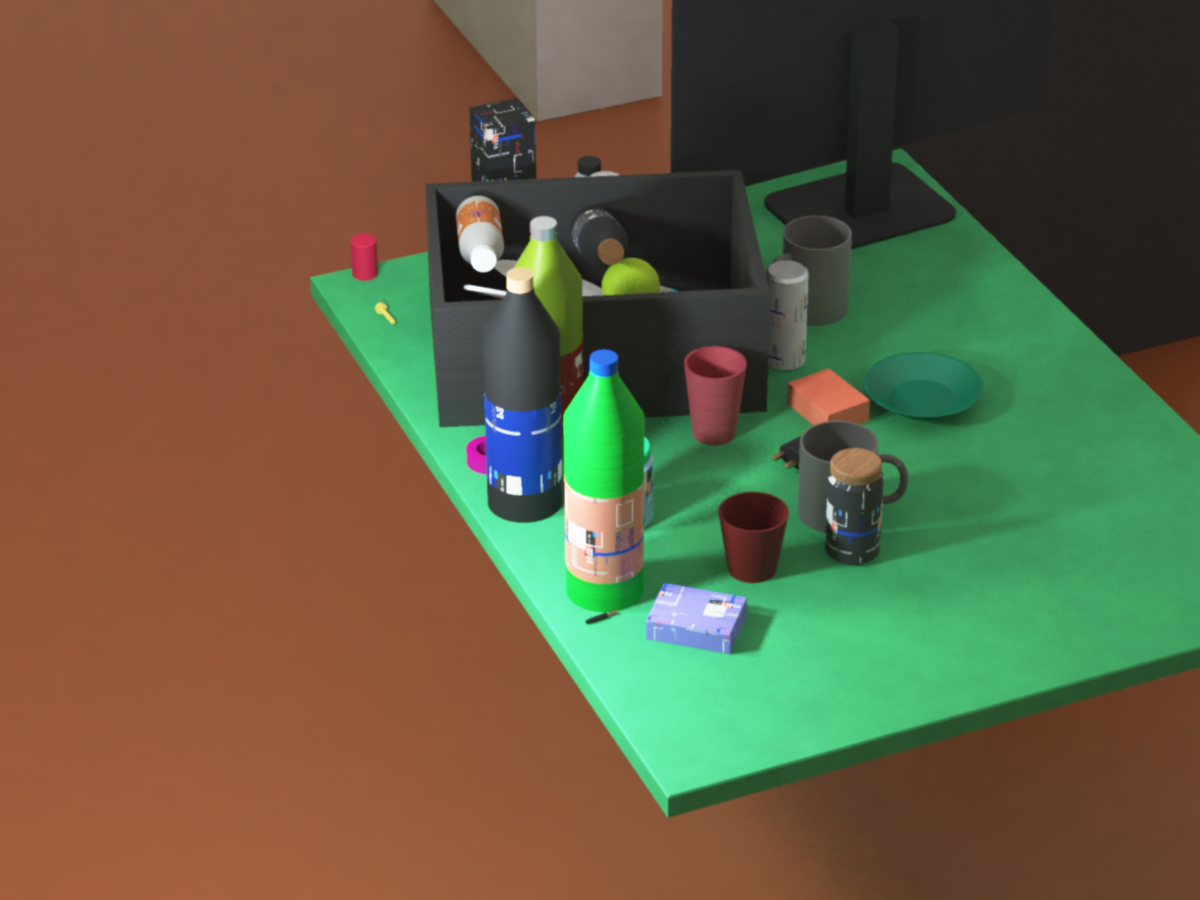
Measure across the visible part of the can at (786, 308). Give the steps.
Physical size ≈ 14.1 cm
Edge pixels: (786, 260), (786, 371)
Size in pixels = 371 - 260 = 111 px
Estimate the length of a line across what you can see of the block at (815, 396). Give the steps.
Physical size ≈ 9.4 cm
Edge pixels: (787, 397), (863, 395)
Size in pixels = √((863 - 787)² + (397 - 395)²) = 76 px
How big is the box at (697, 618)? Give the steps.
Physical size ≈ 10.3 cm
Edge pixels: (651, 610), (741, 626)
Size in pixels = √((741 - 651)² + (626 - 610)²) = 91 px
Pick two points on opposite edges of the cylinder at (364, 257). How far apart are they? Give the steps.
Physical size ≈ 6.0 cm
Edge pixels: (363, 234), (365, 280)
Size in pixels = √((365 - 363)² + (280 - 234)²) = 46 px
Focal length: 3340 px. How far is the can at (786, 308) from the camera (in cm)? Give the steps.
Depth = focal length × physical size / size in pixels = 3340 × 14.1 / 111 = 424.3 cm
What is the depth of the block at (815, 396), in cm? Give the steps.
Depth = focal length × physical size / size in pixels = 3340 × 9.4 / 76 = 413.1 cm
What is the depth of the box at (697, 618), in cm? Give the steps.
Depth = focal length × physical size / size in pixels = 3340 × 10.3 / 91 = 378.0 cm
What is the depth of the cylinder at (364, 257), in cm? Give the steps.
Depth = focal length × physical size / size in pixels = 3340 × 6.0 / 46 = 435.7 cm
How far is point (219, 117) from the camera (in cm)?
621.8
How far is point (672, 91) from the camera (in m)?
4.239
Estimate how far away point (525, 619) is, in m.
4.929
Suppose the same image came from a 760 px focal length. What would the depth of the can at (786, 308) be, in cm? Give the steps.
Depth = focal length × physical size / size in pixels = 760 × 14.1 / 111 = 96.5 cm
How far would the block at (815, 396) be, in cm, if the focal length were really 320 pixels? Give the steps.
Depth = focal length × physical size / size in pixels = 320 × 9.4 / 76 = 39.6 cm
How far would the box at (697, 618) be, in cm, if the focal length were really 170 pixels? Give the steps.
Depth = focal length × physical size / size in pixels = 170 × 10.3 / 91 = 19.2 cm
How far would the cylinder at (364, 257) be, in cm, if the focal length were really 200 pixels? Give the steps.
Depth = focal length × physical size / size in pixels = 200 × 6.0 / 46 = 26.1 cm
